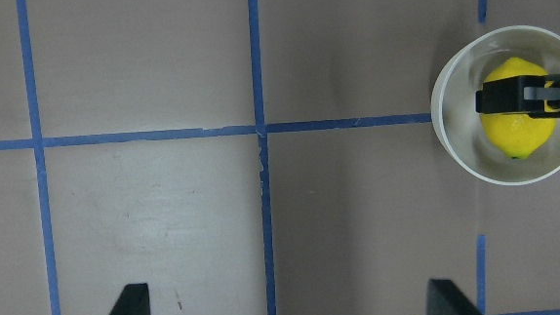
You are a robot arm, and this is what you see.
Input: For alignment with the lemon at (517, 134), is a left correction of the hand required? (Y/N)
Output: N
Input: What's the z-distance of the lemon at (517, 134) from the camera? Answer in meters. Number only.
Output: 0.432
Input: Is it an upward or downward move in the gripper's image to point at the lemon at (517, 134)?
Output: up
